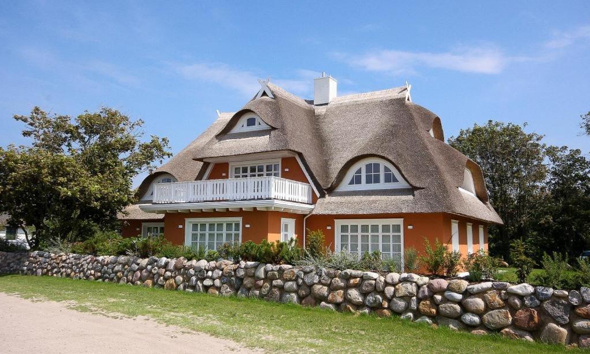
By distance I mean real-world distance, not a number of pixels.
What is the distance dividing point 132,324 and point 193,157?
37.1 ft

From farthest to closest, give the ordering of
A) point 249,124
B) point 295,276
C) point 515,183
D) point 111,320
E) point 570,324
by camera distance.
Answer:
point 515,183, point 249,124, point 295,276, point 111,320, point 570,324

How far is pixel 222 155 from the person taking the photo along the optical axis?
18439 millimetres

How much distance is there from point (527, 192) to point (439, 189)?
17.1 meters

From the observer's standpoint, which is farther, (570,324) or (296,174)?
(296,174)

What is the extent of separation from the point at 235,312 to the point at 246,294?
1.81m

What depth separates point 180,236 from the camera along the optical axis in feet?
60.1

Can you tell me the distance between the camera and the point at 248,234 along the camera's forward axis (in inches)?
656

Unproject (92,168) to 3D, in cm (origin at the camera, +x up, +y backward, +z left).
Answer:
(37, -2080, 913)

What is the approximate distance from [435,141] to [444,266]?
366 inches

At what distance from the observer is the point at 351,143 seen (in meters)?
18.4

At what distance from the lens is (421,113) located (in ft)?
63.6

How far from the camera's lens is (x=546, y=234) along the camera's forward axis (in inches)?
1068

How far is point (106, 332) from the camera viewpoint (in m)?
8.29

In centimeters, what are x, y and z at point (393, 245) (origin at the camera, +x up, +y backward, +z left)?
(-243, -1622, -347)

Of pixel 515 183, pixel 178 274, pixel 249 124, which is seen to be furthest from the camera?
pixel 515 183

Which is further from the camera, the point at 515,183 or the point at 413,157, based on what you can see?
the point at 515,183

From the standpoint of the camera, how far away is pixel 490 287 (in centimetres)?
847

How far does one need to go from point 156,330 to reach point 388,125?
1251 cm

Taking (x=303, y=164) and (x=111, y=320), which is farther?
(x=303, y=164)

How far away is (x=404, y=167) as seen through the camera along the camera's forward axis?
16.1 metres

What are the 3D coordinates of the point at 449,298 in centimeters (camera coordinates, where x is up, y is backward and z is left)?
(-233, -887, -298)

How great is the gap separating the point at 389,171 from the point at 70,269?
39.8ft
